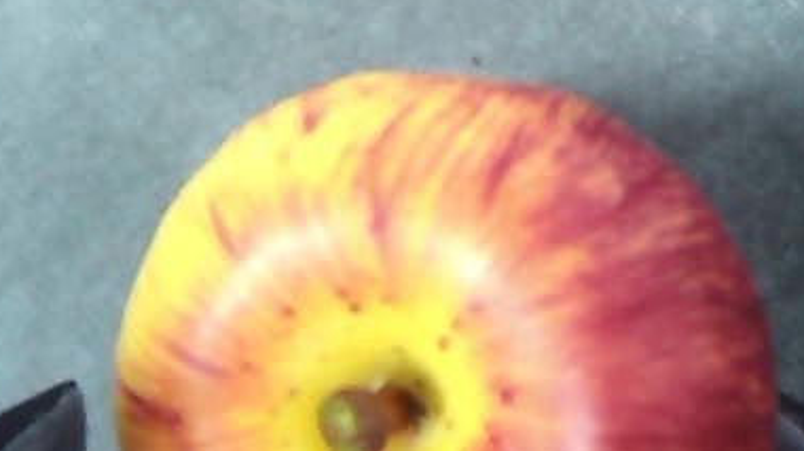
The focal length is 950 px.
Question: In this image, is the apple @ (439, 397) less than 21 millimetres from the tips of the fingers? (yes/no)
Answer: no

